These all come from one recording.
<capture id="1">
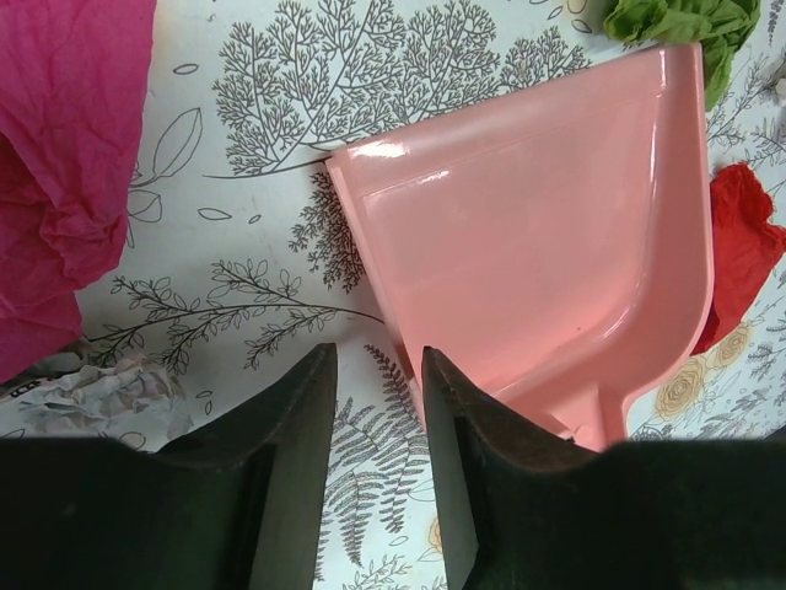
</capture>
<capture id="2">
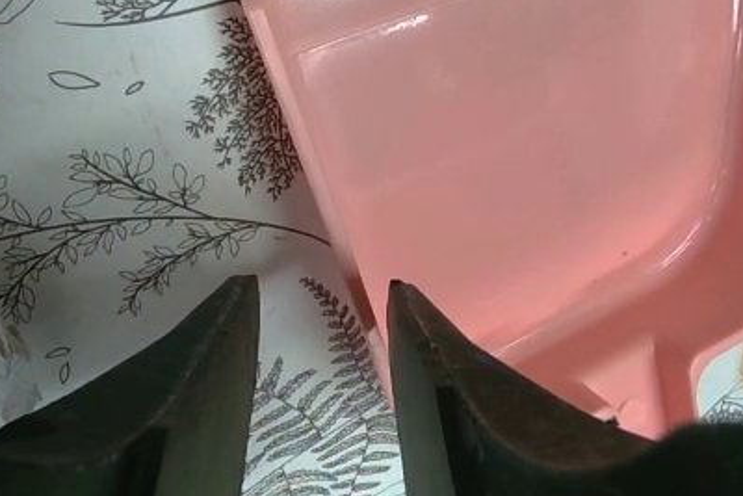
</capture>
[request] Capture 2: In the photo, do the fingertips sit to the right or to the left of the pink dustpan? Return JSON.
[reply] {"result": "left"}
